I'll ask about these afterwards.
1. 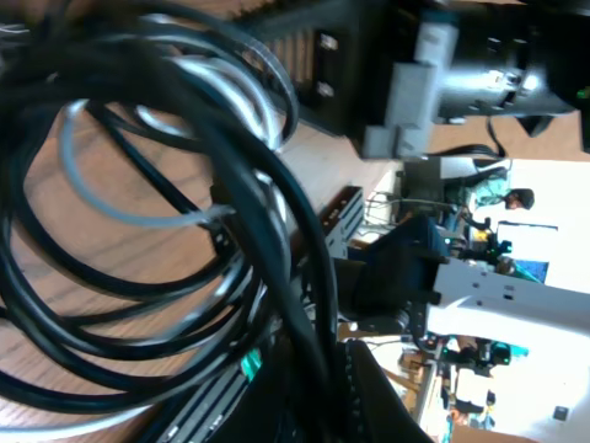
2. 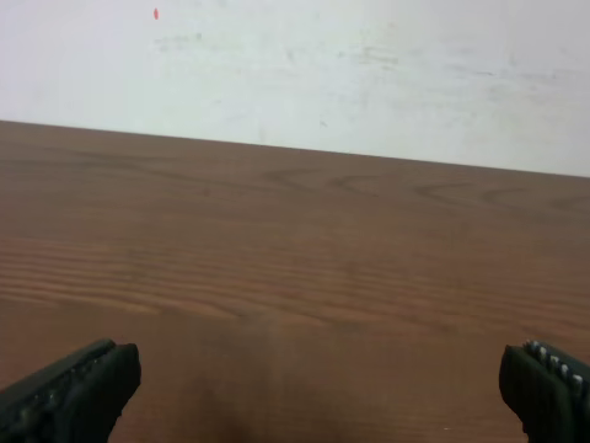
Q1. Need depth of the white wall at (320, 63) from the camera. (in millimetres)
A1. 536 mm

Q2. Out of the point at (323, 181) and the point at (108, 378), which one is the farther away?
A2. the point at (323, 181)

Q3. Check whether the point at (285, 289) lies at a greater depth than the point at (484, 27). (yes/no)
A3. no

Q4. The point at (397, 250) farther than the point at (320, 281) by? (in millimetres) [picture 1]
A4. 321 mm

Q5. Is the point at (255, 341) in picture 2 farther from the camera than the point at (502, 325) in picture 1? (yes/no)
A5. no

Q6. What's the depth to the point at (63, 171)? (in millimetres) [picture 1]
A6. 229 mm

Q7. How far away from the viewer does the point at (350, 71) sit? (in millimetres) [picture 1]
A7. 173 mm

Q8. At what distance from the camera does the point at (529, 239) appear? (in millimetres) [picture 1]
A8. 3014 mm

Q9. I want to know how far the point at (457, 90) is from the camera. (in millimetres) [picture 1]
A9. 187 mm

